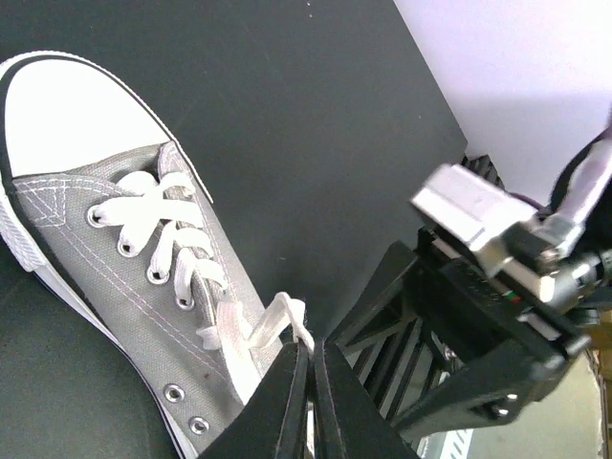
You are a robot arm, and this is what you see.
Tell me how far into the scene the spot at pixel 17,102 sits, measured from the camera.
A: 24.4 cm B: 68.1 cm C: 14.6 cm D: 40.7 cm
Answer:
C
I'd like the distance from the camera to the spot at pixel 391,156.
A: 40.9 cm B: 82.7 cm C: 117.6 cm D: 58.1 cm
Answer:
A
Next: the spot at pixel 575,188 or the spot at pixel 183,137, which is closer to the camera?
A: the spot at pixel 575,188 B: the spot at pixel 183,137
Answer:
A
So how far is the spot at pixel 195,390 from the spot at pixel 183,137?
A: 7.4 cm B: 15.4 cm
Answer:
B
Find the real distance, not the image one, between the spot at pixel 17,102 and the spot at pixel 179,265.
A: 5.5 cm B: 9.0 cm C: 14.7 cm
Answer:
B
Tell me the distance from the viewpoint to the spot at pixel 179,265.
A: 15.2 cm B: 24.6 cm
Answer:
A
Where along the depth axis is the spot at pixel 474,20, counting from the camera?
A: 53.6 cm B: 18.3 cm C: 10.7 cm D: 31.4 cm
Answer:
A
